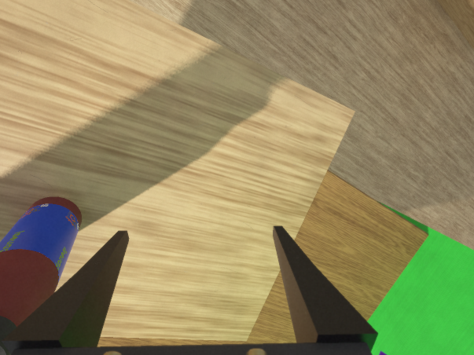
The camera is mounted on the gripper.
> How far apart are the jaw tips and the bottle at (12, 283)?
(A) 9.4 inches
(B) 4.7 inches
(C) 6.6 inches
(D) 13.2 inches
B
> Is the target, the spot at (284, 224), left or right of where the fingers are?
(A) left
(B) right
B
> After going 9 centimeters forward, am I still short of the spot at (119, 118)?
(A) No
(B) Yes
B
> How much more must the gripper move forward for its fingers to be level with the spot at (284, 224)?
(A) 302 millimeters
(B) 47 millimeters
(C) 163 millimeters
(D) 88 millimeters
C
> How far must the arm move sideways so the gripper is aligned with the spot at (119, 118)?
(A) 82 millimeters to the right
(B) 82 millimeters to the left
B
